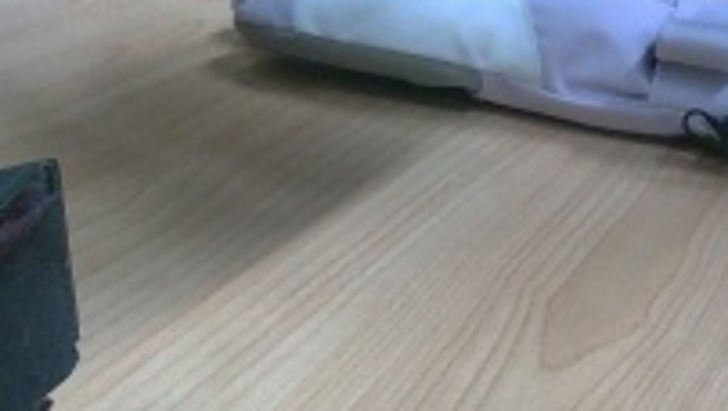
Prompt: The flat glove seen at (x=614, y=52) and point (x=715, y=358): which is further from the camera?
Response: flat glove seen at (x=614, y=52)

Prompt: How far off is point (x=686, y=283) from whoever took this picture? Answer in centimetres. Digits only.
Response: 21.1

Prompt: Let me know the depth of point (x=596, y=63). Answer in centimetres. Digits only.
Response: 26.5

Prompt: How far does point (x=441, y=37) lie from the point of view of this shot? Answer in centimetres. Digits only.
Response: 27.8

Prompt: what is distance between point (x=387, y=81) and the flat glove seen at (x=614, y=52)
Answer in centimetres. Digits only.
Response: 9.1

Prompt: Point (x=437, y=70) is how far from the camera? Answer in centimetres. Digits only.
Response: 28.2

